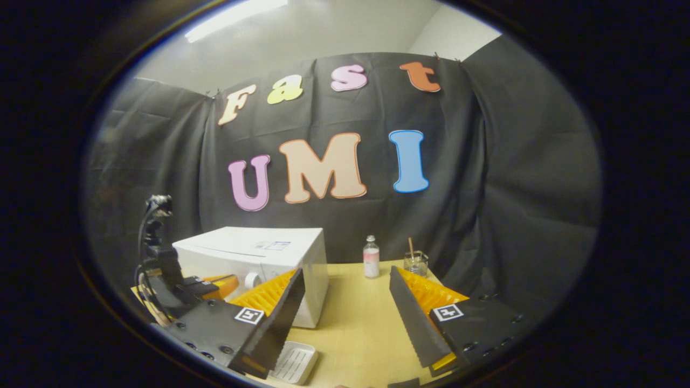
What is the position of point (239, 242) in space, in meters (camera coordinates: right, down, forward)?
(-0.295, 0.139, 0.391)

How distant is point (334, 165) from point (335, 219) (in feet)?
0.846

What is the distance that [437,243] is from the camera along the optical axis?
0.717m

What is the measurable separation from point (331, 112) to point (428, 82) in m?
0.556

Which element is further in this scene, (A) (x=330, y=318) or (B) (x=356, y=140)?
(B) (x=356, y=140)

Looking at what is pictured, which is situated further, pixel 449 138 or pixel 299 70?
pixel 299 70

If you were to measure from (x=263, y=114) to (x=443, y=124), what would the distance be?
915 millimetres

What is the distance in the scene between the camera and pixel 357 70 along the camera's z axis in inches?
27.42

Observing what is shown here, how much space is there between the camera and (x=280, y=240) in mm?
435

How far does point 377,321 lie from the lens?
34.2 centimetres

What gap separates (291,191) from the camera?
748 mm

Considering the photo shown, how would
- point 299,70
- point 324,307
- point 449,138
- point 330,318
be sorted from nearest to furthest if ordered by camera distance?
point 330,318 < point 324,307 < point 449,138 < point 299,70

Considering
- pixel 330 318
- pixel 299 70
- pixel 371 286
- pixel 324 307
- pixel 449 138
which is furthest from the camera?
pixel 299 70

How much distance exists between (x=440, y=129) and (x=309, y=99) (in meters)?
0.650

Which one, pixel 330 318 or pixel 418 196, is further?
pixel 418 196

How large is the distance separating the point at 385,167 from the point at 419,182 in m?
0.166

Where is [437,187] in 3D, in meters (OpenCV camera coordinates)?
(0.390, -0.049, 0.687)

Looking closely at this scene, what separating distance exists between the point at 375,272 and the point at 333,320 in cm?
29.9

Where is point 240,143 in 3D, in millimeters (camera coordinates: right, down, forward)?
(-581, -333, 771)

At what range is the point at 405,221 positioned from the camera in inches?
28.43

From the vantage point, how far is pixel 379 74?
2.229 feet

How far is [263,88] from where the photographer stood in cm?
75.5

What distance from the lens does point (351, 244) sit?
74.8 cm
